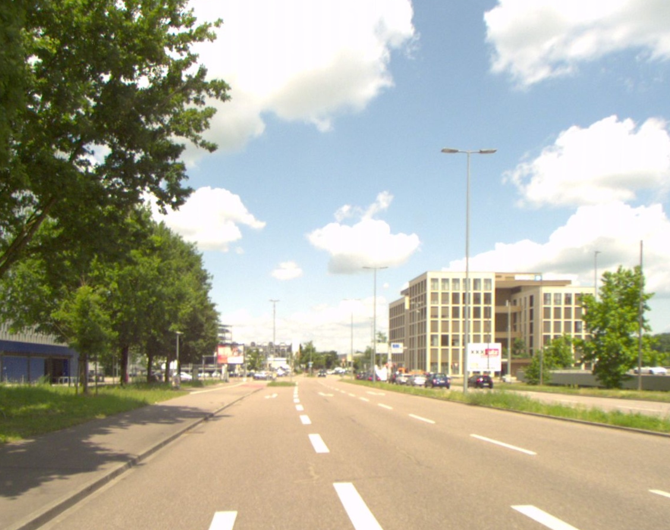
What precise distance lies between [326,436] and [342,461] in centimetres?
386

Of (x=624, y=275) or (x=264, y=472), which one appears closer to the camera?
(x=264, y=472)

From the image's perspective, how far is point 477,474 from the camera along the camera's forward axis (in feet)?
27.0

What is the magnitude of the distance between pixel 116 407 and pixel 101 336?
5.76 m

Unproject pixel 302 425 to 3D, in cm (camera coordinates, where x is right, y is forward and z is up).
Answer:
(-105, 1603, -493)

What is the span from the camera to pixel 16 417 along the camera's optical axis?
15343mm

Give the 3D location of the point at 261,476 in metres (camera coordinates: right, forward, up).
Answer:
(-1.21, 8.20, -3.40)

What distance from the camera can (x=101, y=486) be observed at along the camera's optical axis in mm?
7044

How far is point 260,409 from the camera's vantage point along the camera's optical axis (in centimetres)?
2299

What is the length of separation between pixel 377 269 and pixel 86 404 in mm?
41453

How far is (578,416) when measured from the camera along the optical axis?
52.4 ft

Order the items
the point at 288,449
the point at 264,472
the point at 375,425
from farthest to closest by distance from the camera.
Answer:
the point at 375,425
the point at 288,449
the point at 264,472

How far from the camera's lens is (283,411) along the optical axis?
70.5ft

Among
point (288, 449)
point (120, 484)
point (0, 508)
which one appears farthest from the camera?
point (288, 449)

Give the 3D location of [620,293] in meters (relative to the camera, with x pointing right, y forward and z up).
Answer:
(23.57, 48.93, -2.91)

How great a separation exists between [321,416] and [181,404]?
848 cm

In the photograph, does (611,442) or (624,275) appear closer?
(611,442)

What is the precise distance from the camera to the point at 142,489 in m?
7.33

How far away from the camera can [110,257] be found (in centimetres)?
1770

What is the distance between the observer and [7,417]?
49.9 ft

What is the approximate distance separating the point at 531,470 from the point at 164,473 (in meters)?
6.06

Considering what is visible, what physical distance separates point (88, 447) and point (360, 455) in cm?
577

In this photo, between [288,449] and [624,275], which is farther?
[624,275]
